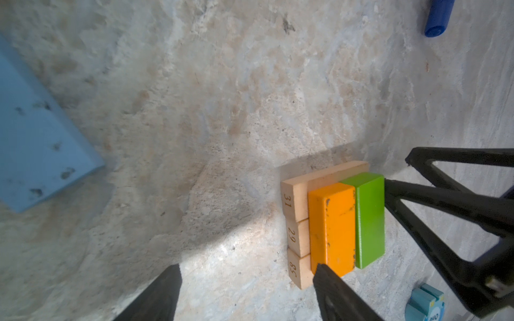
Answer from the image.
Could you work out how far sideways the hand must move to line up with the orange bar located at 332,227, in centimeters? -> I'd say 5.4 centimeters right.
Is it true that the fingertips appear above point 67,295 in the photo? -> Yes.
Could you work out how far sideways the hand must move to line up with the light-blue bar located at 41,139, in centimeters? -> I'd say 7.4 centimeters left.
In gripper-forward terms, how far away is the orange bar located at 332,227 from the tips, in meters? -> Still 0.024 meters.
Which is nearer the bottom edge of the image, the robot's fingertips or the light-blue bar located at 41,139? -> The robot's fingertips are closer to the bottom edge than the light-blue bar located at 41,139.
